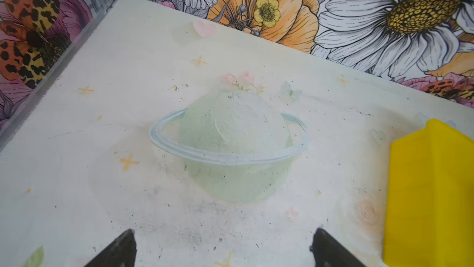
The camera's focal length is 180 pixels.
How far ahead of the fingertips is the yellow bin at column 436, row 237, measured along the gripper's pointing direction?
about 3.1 inches

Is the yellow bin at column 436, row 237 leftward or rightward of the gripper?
right

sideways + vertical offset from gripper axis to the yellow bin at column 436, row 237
right 10.0 inches, then down 4.2 inches

